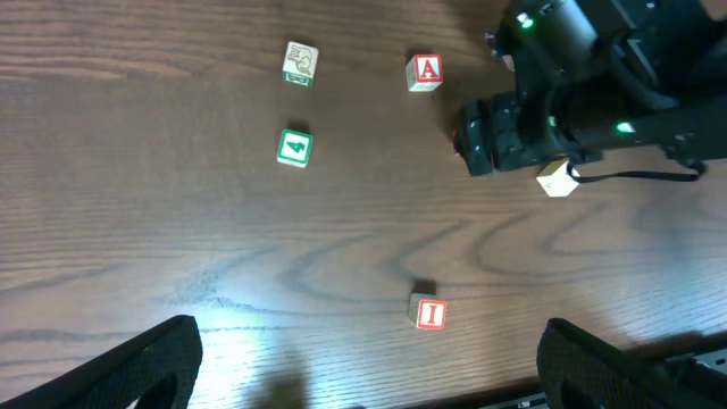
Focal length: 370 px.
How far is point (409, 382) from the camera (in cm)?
41.1
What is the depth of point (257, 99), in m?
0.381
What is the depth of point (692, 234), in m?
0.494
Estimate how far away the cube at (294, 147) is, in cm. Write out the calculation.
Physical size: about 3.3 cm
Opposite edges: (290, 165), (299, 132)
Apparent size = sqrt((299 - 290)^2 + (165 - 132)^2) = 34 px
Depth = focal length * physical size / apparent size = 370 * 3.3 / 34 = 35.9 cm
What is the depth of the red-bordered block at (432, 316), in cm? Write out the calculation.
Physical size: about 3.0 cm
Opposite edges: (432, 300), (432, 328)
Apparent size = 328 - 300 = 28 px
Depth = focal length * physical size / apparent size = 370 * 3.0 / 28 = 39.6 cm
